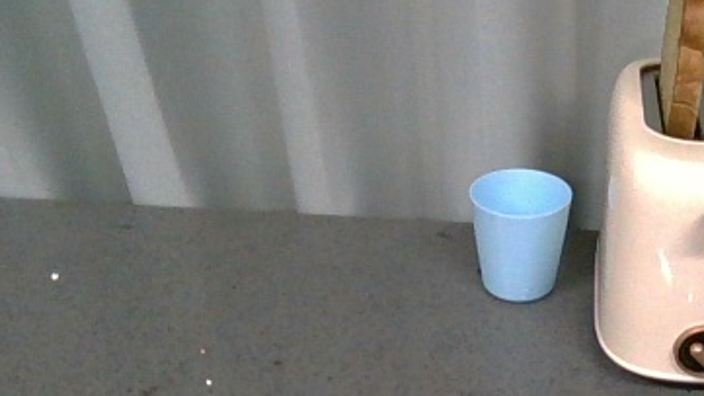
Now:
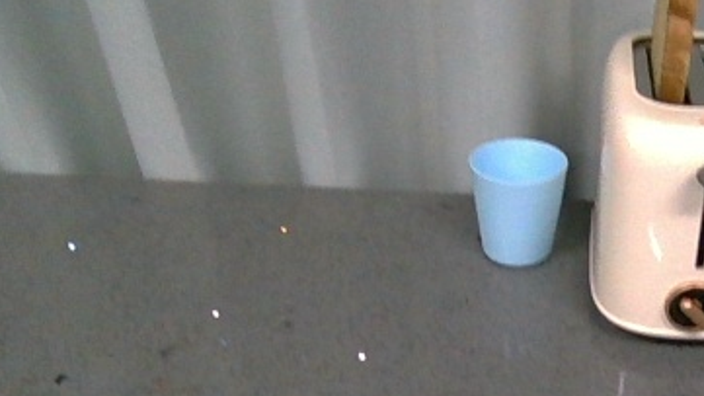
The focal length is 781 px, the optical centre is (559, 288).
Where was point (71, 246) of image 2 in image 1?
[54, 277]
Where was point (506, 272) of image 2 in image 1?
[506, 308]
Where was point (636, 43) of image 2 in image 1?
[644, 71]
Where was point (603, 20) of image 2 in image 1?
[609, 43]
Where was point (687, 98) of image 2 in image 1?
[698, 131]
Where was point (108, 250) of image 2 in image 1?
[92, 281]
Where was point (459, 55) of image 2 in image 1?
[460, 81]
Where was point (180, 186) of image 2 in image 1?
[170, 213]
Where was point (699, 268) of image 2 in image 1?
out of view
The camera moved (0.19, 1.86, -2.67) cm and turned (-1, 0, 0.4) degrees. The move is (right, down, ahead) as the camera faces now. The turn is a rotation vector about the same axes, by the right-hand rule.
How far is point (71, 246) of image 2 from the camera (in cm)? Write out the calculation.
In image 1: (54, 277)
Lens distortion: small
With the camera's turn undone = (54, 277) rotated by (1, 0, -0.4) degrees = (54, 267)
Parallax in y = 267 − 246 = 21 px
Pixels from centre = 267 − 288 = -21 px
Depth = (focal length × move down − pixels from centre × move ahead) ÷ parallax = (781 × 1.86 − (-21) × (-2.67)) ÷ 21 = (1452.66 − 56.07) ÷ 21 = 1396.59 ÷ 21 = 66.5 cm
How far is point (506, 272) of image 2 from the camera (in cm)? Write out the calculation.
In image 1: (506, 308)
Lens distortion: small
With the camera's turn undone = (506, 308) rotated by (1, 0, -0.4) degrees = (506, 295)
Parallax in y = 295 − 272 = 23 px
Pixels from centre = 295 − 288 = 7 px
Depth = (focal length × move down − pixels from centre × move ahead) ÷ parallax = (781 × 1.86 − 7 × (-2.67)) ÷ 23 = (1452.66 − (-18.69)) ÷ 23 = 1471.35 ÷ 23 = 64.0 cm
